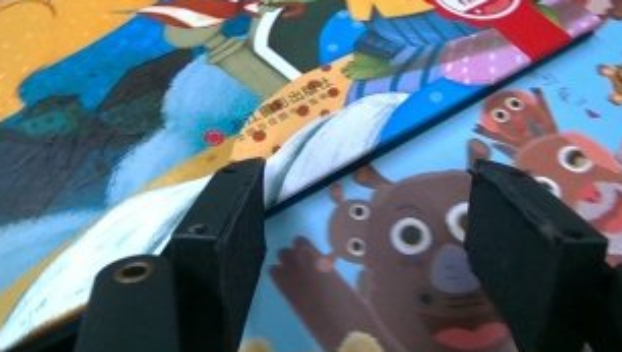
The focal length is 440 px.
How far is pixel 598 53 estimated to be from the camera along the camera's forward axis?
0.138 meters

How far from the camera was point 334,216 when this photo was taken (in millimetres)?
113

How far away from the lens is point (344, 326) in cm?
10.0

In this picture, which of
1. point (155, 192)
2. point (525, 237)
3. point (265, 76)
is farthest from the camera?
point (265, 76)

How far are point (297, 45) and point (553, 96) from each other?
0.079m

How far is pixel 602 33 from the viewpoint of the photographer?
14.3 centimetres

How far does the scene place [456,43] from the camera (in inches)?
5.27

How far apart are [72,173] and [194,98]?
3.4cm

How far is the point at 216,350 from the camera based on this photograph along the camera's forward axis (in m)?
0.069

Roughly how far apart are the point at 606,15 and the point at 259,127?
129mm

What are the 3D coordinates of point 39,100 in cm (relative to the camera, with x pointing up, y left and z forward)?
(1.9, 6.7, 11.0)

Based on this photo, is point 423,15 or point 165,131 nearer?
point 165,131

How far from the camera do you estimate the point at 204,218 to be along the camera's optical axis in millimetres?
70

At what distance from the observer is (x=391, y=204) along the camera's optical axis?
0.115m

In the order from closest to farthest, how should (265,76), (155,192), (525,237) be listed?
1. (525,237)
2. (155,192)
3. (265,76)

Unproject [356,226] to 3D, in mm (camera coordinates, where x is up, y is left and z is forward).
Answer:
(-13, -12, 112)

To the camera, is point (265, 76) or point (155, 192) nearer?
point (155, 192)

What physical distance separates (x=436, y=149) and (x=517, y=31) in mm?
54

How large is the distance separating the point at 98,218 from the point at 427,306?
7.4cm

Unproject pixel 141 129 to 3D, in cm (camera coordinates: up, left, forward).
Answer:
(1.1, 4.0, 10.5)

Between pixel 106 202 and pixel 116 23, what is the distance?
0.066 metres

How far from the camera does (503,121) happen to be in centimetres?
12.7

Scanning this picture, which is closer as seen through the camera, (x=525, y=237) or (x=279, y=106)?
(x=525, y=237)
